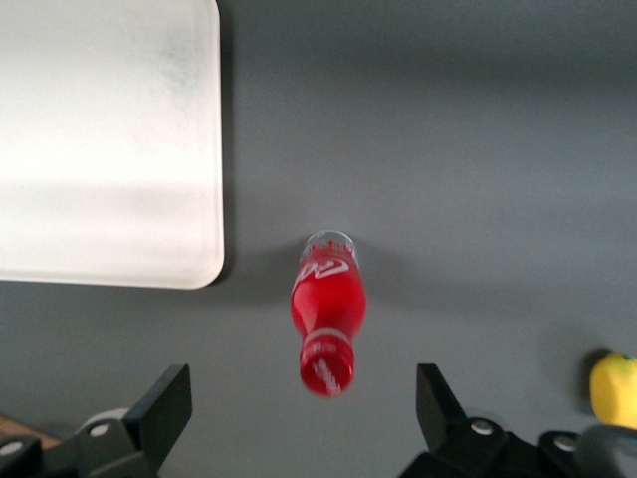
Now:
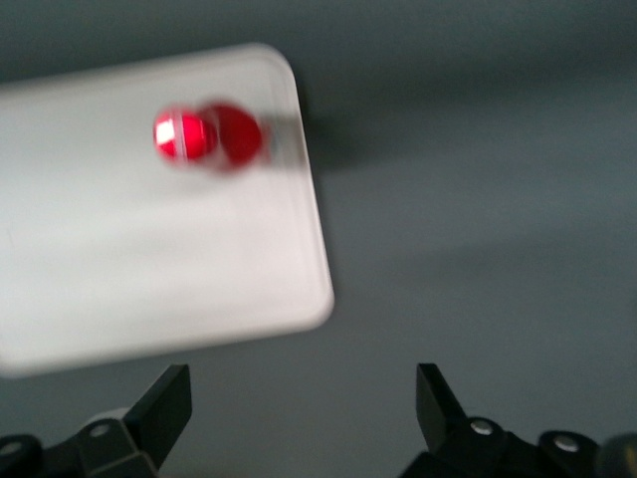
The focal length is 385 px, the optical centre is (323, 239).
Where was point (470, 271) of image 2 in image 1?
[379, 270]
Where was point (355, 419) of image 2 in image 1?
[233, 401]
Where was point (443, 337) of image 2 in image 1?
hidden
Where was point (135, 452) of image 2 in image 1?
on the gripper
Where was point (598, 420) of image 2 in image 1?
hidden
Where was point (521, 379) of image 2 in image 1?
[412, 395]
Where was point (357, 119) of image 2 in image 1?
[285, 77]
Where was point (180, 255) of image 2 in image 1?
[68, 187]
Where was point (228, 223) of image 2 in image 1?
[125, 163]
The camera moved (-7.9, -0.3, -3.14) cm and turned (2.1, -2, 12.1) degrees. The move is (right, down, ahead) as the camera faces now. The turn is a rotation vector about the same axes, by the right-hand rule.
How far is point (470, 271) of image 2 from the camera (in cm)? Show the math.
Same point in image 1: (379, 270)
Lens distortion: small
Corrected for the turn = (379, 270) rotated by (-2.1, 2, -12.1) degrees = (400, 270)
Parallax in x = 400 − 470 = -70 px
Pixels from centre = 400 − 323 = 77 px
Depth = (focal length × move right − pixels from centre × move ahead) / parallax = (385 × (-7.9) − 77 × (-3.14)) / (-70) = (-3041.5 − (-241.78)) / (-70) = -2799.72 / (-70) = 40.0 cm
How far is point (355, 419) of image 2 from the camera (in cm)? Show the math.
Same point in image 1: (233, 401)
Lens distortion: small
Corrected for the turn = (233, 401) rotated by (-2.1, 2, -12.1) degrees = (283, 431)
Parallax in x = 283 − 355 = -72 px
Pixels from centre = 283 − 323 = -40 px
Depth = (focal length × move right − pixels from centre × move ahead) / parallax = (385 × (-7.9) − (-40) × (-3.14)) / (-72) = (-3041.5 − 125.6) / (-72) = -3167.1 / (-72) = 44.0 cm
